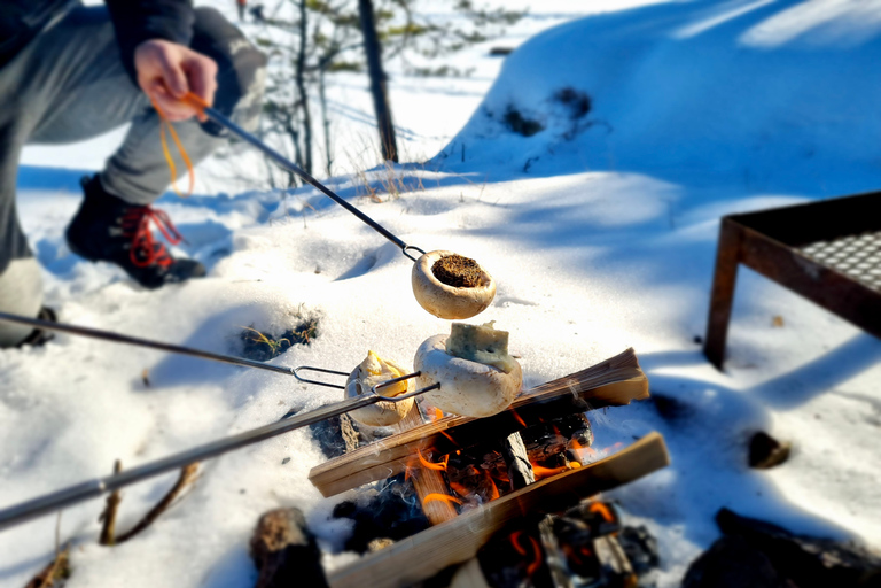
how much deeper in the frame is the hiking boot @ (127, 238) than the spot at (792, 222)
Roughly 44.4 centimetres
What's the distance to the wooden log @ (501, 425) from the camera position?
Roughly 42.8 centimetres
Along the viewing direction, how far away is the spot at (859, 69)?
Roughly 76.4 centimetres
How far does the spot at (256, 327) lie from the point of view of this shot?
Roughly 59.5 centimetres
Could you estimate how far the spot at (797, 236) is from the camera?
Roughly 56.6 centimetres
